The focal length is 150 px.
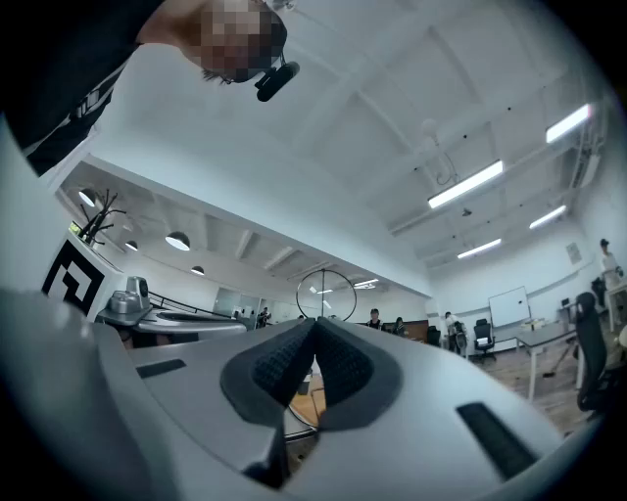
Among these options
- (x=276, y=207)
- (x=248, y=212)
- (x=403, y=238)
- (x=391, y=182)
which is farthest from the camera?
(x=403, y=238)

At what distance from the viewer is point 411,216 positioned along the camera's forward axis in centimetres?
291.0

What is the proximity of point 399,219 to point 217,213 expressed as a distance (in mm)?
3378

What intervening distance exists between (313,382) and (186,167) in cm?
237.0

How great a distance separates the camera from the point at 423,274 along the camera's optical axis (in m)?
3.842

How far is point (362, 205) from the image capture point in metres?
2.835

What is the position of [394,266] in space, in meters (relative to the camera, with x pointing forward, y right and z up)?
(2.829, 1.613, -0.377)

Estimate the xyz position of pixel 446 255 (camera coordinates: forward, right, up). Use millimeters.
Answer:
(3647, 3953, -231)

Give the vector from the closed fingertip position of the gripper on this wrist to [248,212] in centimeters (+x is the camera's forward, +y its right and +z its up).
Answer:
(132.7, -68.3, 41.9)

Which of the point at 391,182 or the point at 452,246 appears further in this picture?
the point at 452,246

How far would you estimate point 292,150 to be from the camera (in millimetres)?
2183

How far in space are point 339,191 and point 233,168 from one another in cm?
172.7

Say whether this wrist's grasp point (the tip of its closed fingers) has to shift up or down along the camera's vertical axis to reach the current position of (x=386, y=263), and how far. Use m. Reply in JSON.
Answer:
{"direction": "down", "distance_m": 0.242}

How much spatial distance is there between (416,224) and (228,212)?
343.5 centimetres

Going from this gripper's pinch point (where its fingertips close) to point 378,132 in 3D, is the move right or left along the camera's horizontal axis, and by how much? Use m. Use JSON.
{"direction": "right", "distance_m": 0.934}

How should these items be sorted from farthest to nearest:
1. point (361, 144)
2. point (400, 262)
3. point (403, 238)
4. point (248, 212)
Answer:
point (403, 238), point (400, 262), point (361, 144), point (248, 212)

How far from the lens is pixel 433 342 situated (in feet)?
11.115

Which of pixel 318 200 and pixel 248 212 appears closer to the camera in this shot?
pixel 248 212

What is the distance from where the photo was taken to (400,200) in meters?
2.631

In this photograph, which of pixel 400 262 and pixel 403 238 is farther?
pixel 403 238

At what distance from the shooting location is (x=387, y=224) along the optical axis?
3.223 meters

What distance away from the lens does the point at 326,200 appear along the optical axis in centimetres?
224.2

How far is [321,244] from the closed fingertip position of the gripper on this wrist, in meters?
1.770

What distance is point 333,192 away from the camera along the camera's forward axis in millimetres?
2413

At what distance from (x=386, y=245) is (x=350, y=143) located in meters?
2.040

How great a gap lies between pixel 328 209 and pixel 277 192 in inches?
31.80

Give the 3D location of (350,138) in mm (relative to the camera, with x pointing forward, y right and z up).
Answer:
(1922, 525, 1665)
